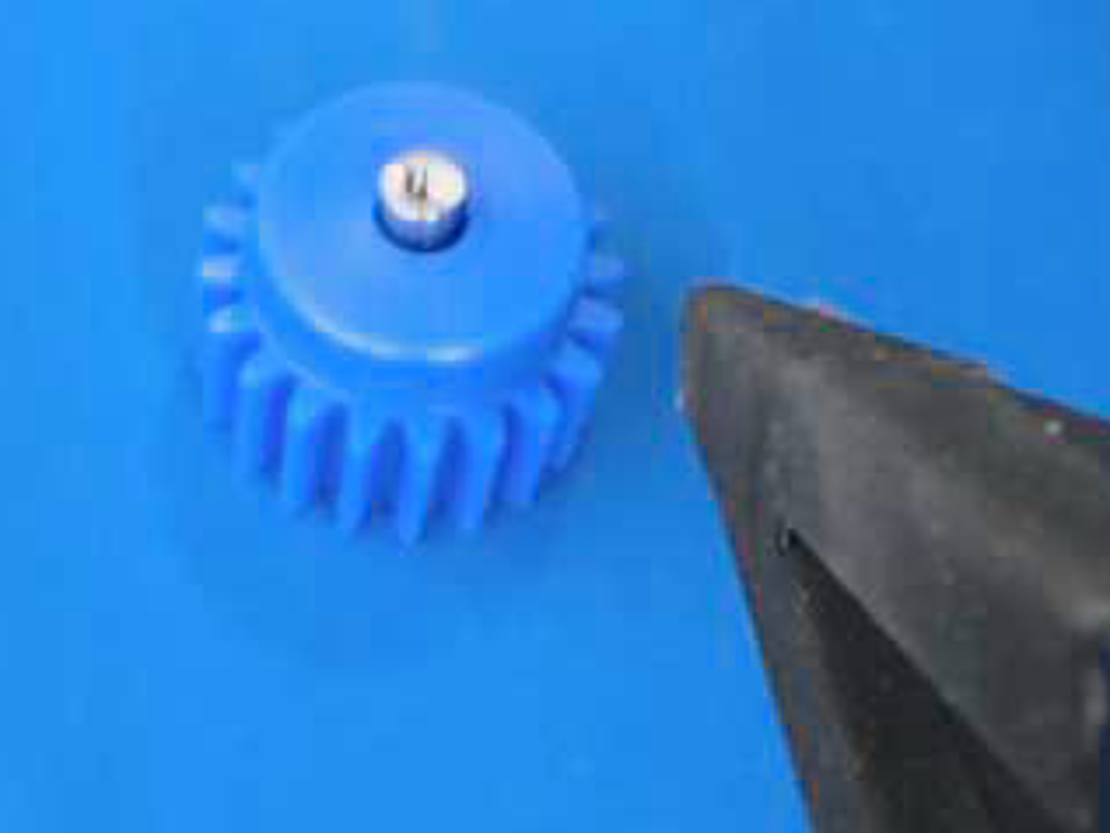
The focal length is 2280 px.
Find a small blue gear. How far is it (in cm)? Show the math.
Location: (411, 274)
Opposite edges: (411, 85), (411, 540)
Size in the image = 540 - 85 = 455 px
Actual size ≈ 6.9 cm
Depth = focal length · actual size / size in the image = 2280 · 6.9 / 455 = 34.6 cm
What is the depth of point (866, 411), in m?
0.122
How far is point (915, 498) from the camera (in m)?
0.112
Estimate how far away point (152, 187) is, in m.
0.384
